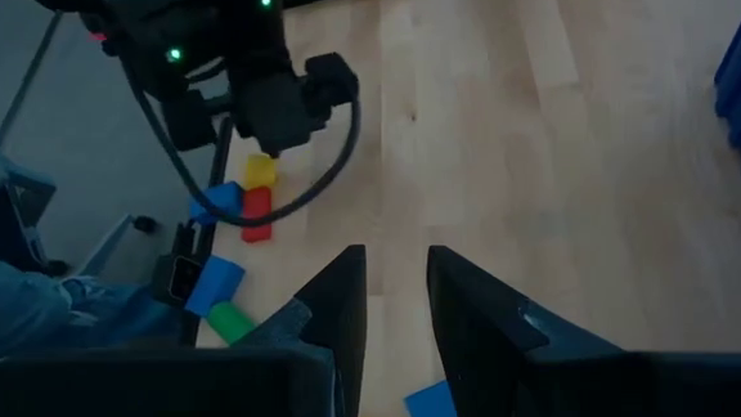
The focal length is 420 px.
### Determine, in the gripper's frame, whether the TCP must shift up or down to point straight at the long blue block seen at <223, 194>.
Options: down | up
down

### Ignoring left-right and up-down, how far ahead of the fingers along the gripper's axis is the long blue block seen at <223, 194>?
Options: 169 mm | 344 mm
344 mm

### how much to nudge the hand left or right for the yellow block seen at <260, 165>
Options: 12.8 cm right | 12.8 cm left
12.8 cm left

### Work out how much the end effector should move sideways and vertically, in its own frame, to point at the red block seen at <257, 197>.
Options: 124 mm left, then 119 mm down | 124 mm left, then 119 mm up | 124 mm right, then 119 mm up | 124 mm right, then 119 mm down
124 mm left, then 119 mm down

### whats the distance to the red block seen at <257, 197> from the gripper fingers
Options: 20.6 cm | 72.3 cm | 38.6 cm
38.6 cm

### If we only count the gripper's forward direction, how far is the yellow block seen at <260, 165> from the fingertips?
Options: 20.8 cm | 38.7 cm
38.7 cm

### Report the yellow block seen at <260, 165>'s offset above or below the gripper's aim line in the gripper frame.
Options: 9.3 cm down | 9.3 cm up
9.3 cm down

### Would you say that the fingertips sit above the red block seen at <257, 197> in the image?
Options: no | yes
no

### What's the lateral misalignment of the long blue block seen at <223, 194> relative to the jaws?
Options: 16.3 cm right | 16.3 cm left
16.3 cm left

